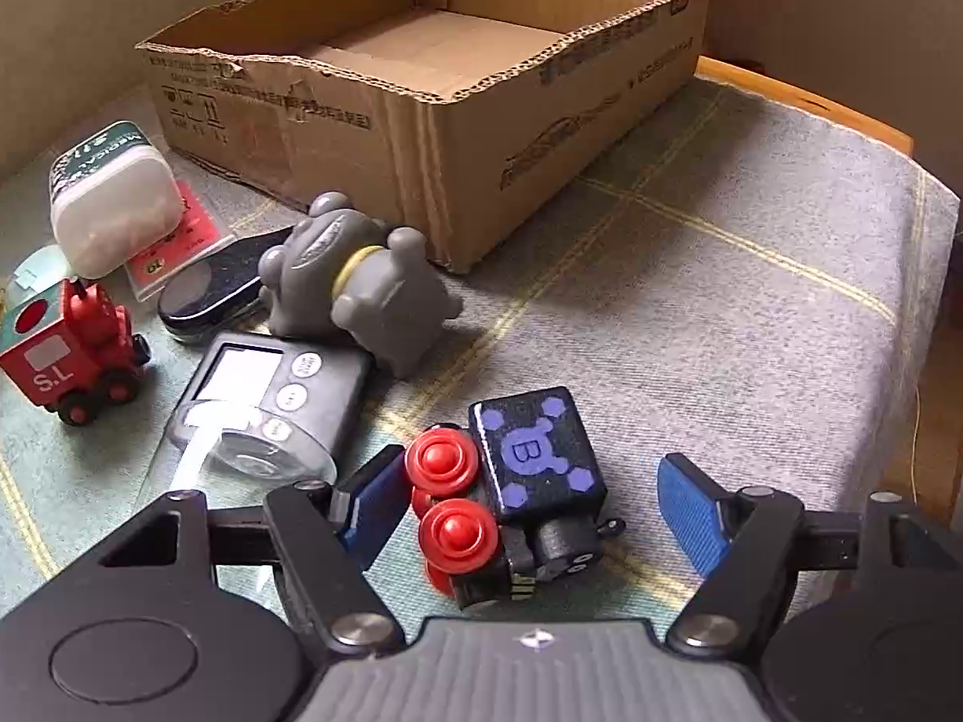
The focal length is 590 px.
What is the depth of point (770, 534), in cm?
7.8
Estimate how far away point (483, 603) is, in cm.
14.5
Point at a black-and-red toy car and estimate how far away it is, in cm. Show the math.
Pixel: (510, 493)
Endpoints: (418, 534), (596, 461)
Apparent size = √((596 − 418)² + (534 − 461)²) = 192 px
Actual size ≈ 4.6 cm
Distance from the camera = focal length × actual size ÷ apparent size = 590 × 4.6 ÷ 192 = 14.1 cm
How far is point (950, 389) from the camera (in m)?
0.829
